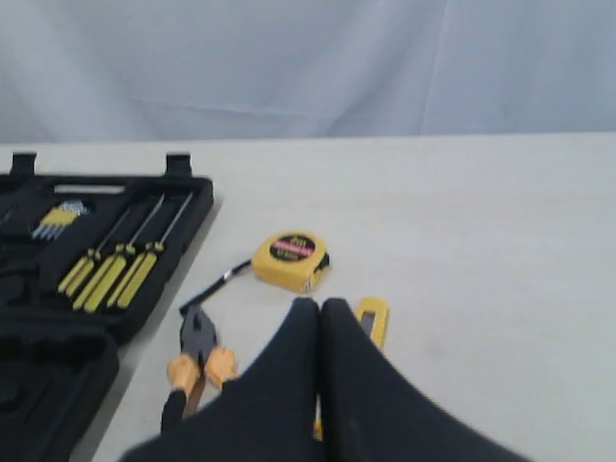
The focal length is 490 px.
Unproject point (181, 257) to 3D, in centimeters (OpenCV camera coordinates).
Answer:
(-11.9, 2.5, 46.3)

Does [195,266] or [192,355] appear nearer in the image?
[192,355]

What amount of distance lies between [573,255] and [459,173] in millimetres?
172

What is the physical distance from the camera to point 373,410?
7.0cm

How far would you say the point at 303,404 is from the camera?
0.235 ft

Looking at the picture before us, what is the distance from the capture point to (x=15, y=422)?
12.38 inches

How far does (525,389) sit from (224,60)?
83.3 cm

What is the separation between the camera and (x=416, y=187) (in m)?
0.550

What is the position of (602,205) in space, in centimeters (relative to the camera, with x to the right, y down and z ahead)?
(29.5, -2.6, 49.9)

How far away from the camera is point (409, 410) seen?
0.071 metres

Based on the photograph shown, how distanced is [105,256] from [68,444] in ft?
0.598

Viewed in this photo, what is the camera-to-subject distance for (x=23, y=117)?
1.040 m

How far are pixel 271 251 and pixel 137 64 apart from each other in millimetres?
721

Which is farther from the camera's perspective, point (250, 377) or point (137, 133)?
point (137, 133)

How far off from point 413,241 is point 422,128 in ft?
1.893

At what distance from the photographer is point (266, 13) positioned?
0.908m

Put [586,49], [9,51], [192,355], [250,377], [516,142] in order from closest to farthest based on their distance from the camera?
[250,377], [192,355], [516,142], [586,49], [9,51]

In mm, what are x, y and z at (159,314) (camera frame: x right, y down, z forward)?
(-120, 67, 400)

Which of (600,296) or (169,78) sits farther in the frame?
(169,78)

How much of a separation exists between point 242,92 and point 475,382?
31.83 inches

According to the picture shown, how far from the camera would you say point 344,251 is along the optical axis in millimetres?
458

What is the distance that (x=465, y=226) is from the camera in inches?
19.00

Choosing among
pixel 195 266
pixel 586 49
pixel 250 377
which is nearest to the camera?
pixel 250 377
